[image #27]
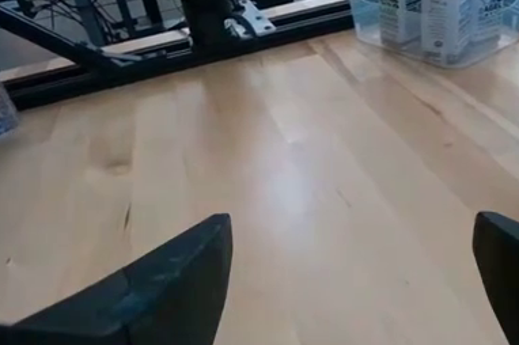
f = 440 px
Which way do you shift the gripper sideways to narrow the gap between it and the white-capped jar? right
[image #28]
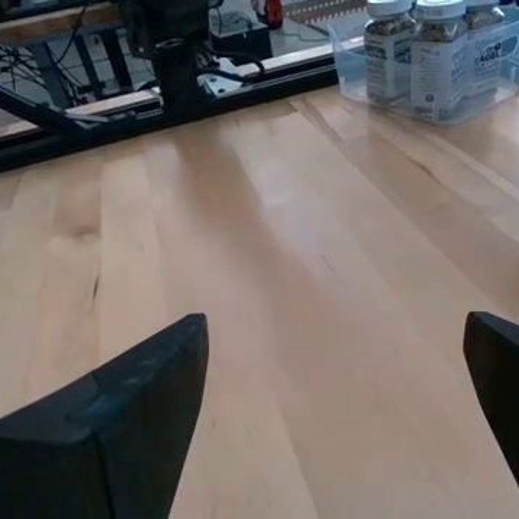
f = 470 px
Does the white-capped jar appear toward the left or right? right
